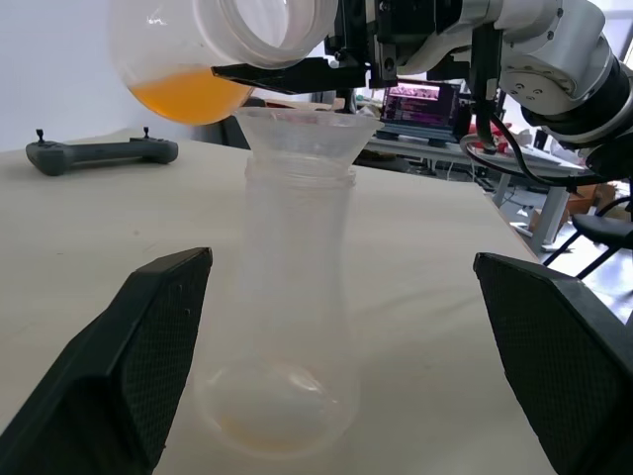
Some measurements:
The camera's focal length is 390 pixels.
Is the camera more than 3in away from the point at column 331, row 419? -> Yep.
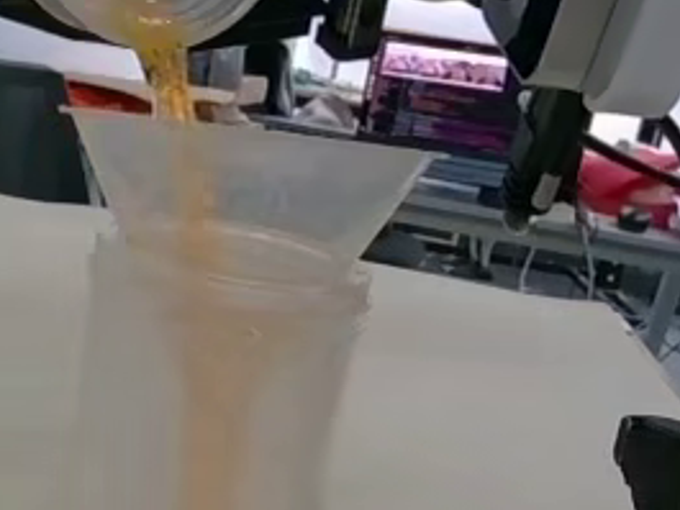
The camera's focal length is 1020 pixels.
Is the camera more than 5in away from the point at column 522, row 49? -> Yep.
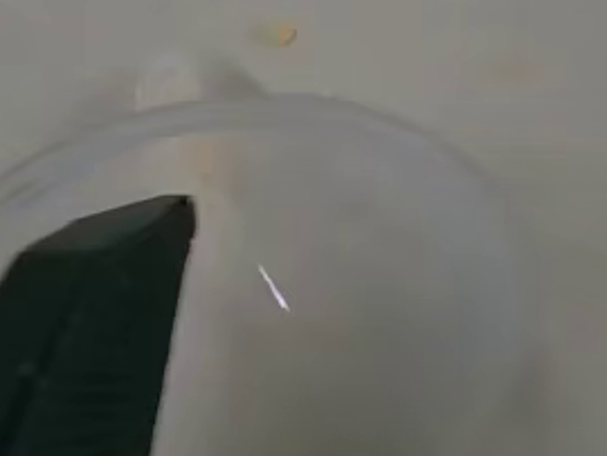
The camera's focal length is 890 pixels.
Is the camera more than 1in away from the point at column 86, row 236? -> Yep.
